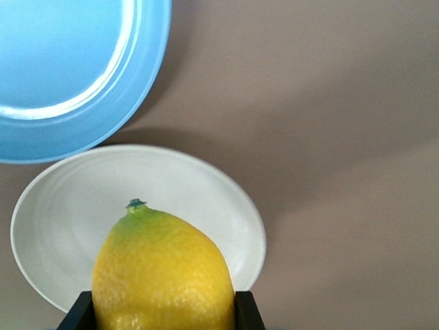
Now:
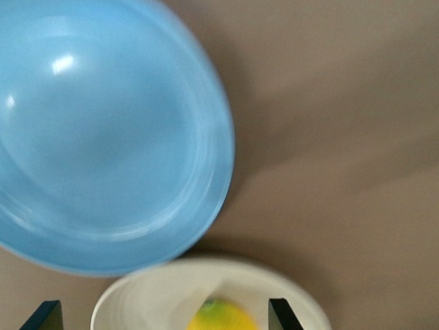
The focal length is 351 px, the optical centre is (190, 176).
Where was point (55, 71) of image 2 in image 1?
out of view
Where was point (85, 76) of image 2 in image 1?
out of view
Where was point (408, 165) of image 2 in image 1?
[353, 46]
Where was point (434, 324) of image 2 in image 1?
[367, 227]
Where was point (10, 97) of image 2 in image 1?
out of view
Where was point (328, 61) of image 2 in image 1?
out of view
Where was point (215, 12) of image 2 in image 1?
out of view
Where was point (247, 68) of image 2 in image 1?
out of view
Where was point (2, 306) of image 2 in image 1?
out of view
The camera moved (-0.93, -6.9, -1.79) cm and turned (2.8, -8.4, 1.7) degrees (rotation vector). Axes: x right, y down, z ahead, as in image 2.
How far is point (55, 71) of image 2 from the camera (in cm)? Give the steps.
Same point in image 1: out of view, so can't triangulate
Depth by eye ≈ 20.8 cm
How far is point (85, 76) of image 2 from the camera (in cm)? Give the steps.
Same point in image 1: out of view, so can't triangulate
Depth by eye ≈ 20.6 cm
